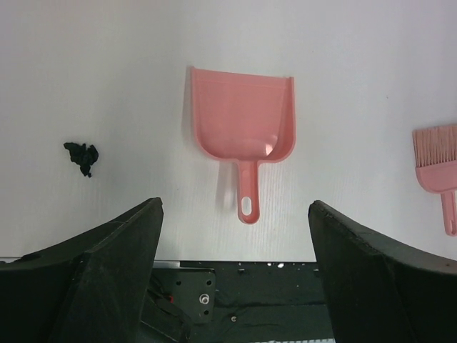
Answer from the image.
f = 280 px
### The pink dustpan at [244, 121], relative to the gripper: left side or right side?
Hmm, right.

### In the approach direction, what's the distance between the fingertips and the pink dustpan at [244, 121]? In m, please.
The pink dustpan at [244, 121] is 0.223m ahead.

